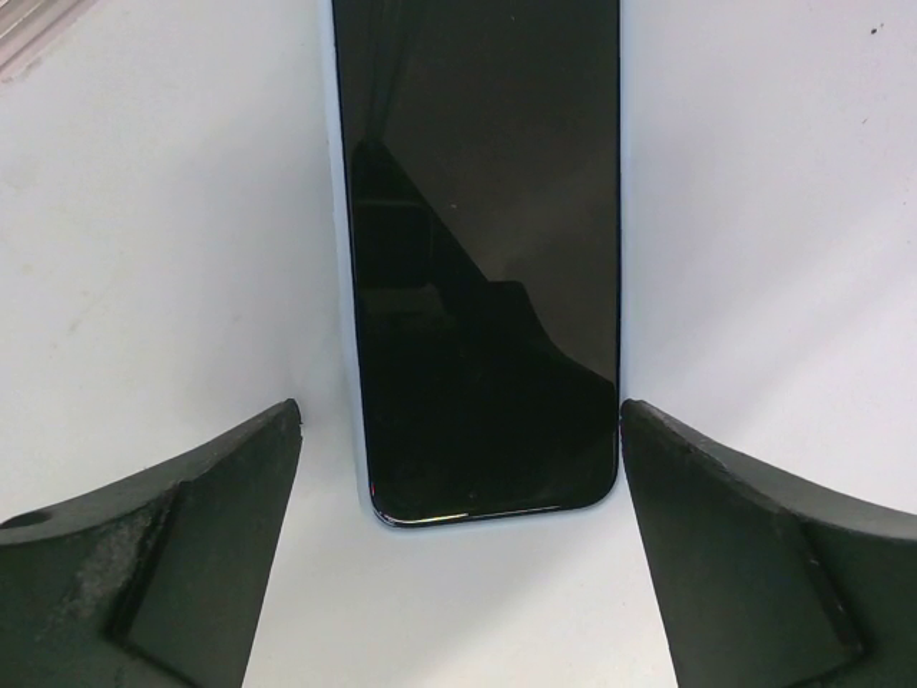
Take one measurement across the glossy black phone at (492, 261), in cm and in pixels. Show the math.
Actual span ≈ 7.0 cm
Opposite edges: (353, 263), (618, 261)
Span in pixels = √((618 − 353)² + (263 − 261)²) = 265 px
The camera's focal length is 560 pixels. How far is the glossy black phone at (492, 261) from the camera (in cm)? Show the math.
Distance from the camera = focal length × actual span ÷ span in pixels = 560 × 7.0 ÷ 265 = 14.8 cm
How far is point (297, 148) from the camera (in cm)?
13.7
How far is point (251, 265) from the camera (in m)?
0.141
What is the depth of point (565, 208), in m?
0.145
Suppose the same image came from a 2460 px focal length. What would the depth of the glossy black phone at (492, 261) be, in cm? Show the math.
Distance from the camera = focal length × actual span ÷ span in pixels = 2460 × 7.0 ÷ 265 = 65.0 cm
